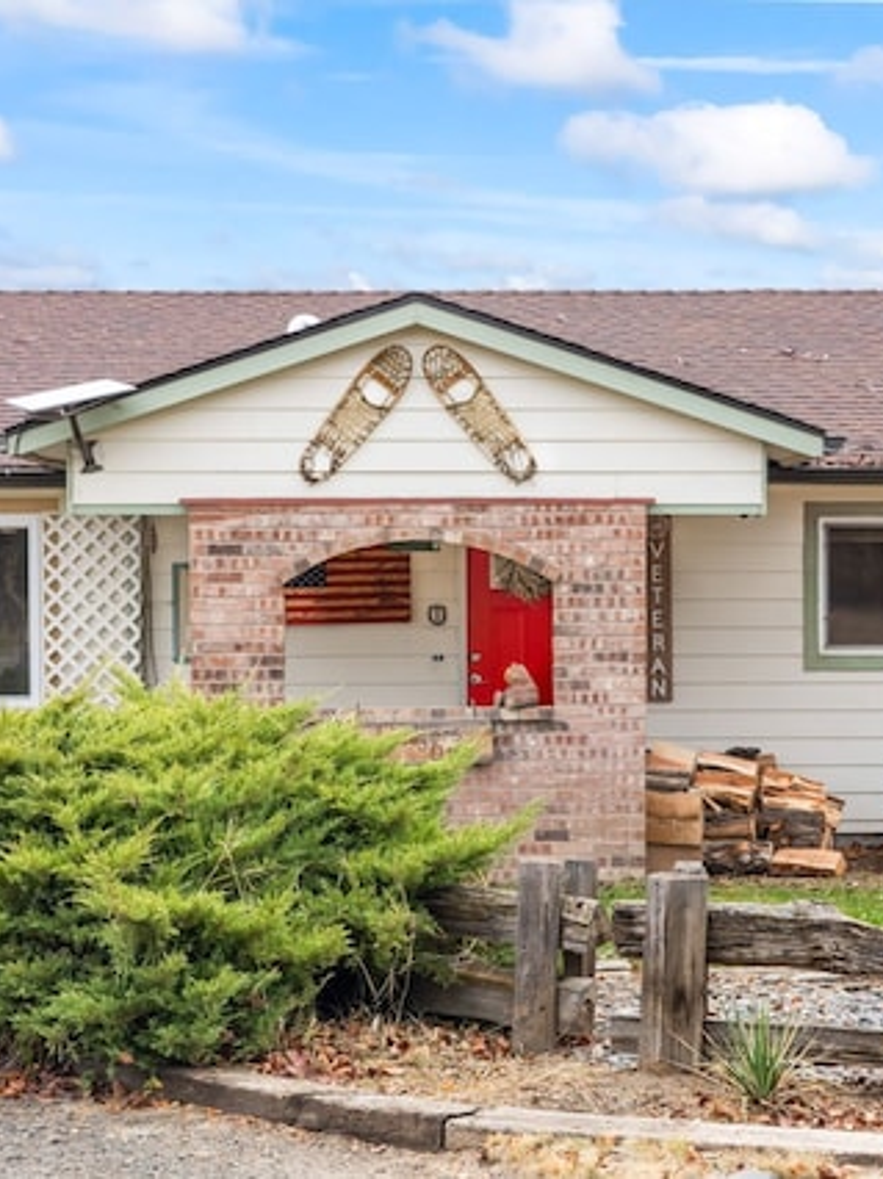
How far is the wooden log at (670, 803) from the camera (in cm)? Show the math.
Endpoints: (645, 804), (703, 803)
True size ≈ 36.9 cm
Size in pixels = √((703 − 645)² + (804 − 803)²) = 58 px
Focal length ≈ 2300 px
Depth = focal length × true size ÷ size in pixels = 2300 × 36.9 ÷ 58 = 1463.3 cm
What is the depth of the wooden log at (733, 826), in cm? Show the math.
Endpoints: (703, 828), (756, 826)
True size ≈ 34.3 cm
Size in pixels = √((756 − 703)² + (828 − 826)²) = 53 px
Depth = focal length × true size ÷ size in pixels = 2300 × 34.3 ÷ 53 = 1488.5 cm
